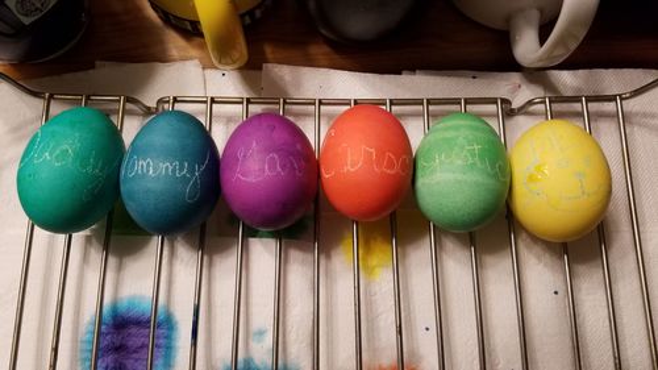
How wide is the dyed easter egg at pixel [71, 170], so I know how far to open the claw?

approximately 4.4cm

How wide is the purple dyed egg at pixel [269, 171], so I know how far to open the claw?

approximately 4.3cm

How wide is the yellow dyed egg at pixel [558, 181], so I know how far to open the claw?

approximately 4.4cm

